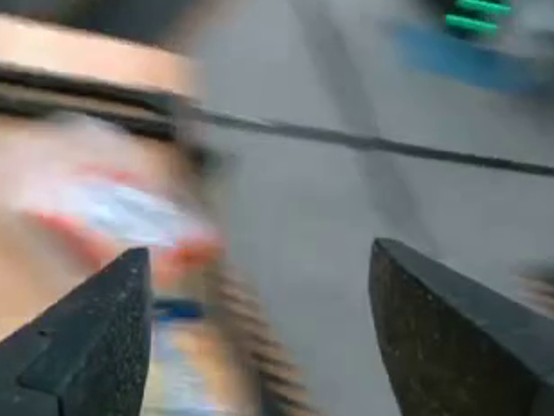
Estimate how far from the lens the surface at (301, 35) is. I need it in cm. 265.0 centimetres
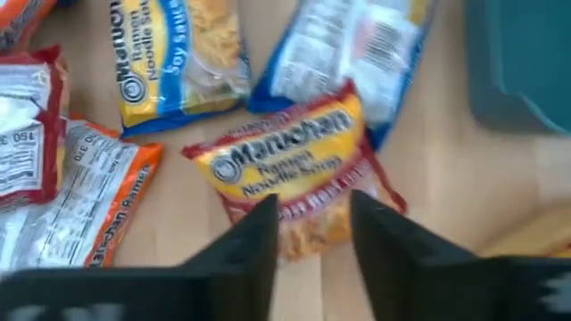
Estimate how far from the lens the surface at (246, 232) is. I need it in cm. 7.4 centimetres
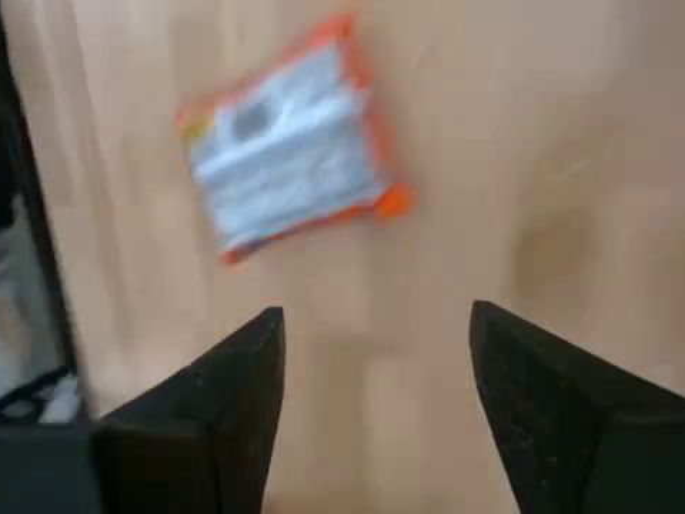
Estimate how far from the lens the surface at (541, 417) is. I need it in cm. 7.5 centimetres
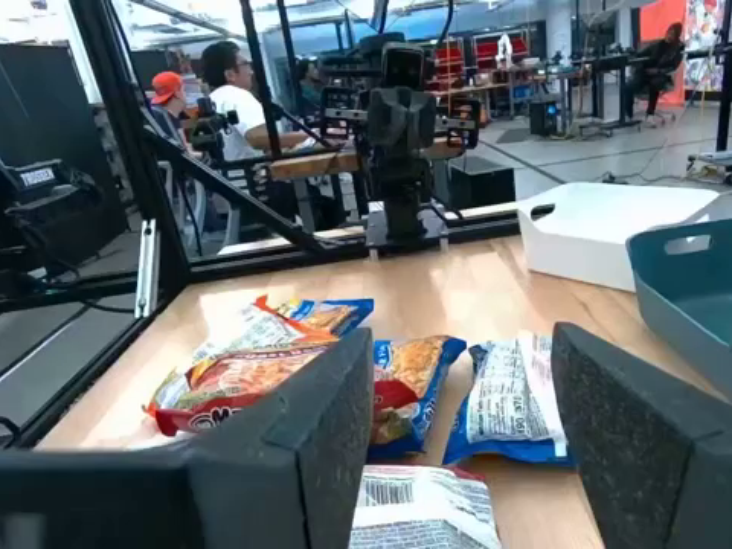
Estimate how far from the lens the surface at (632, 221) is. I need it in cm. 58.2 centimetres
